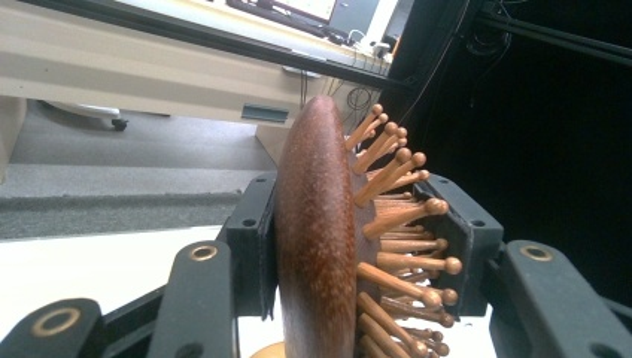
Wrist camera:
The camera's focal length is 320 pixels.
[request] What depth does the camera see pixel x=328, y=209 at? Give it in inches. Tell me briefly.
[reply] From where the picture was taken, pixel x=328, y=209 is about 2.9 inches away.
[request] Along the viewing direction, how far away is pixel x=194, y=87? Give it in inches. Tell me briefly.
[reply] From where the picture was taken, pixel x=194, y=87 is about 48.3 inches away.
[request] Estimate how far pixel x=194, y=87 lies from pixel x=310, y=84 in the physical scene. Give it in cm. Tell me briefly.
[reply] Straight-line distance, pixel x=310, y=84 to pixel x=194, y=87: 48.8 centimetres.
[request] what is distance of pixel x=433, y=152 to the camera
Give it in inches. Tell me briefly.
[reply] The camera is separated from pixel x=433, y=152 by 56.7 inches.
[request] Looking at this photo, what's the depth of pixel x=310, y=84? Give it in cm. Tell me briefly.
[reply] Pixel x=310, y=84 appears at a camera distance of 142.9 centimetres.
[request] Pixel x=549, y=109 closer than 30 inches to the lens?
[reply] no
